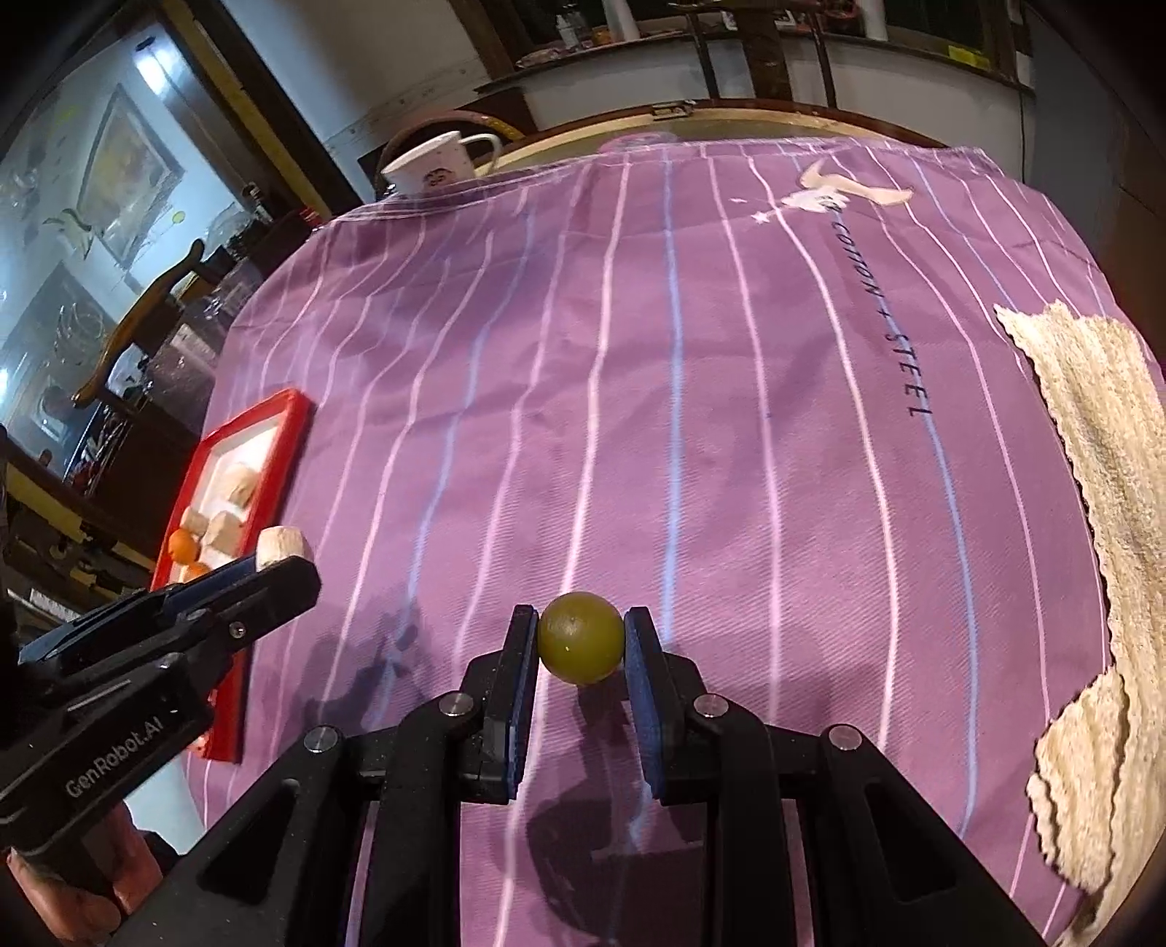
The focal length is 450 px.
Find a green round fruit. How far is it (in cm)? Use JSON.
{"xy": [581, 626], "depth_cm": 10.9}
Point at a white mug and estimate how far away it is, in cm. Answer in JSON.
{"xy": [439, 162], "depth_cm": 37.7}
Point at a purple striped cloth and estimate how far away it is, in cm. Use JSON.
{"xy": [638, 376], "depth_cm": 22.7}
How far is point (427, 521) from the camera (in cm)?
22.8
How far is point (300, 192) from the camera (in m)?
1.150
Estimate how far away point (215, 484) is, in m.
0.362
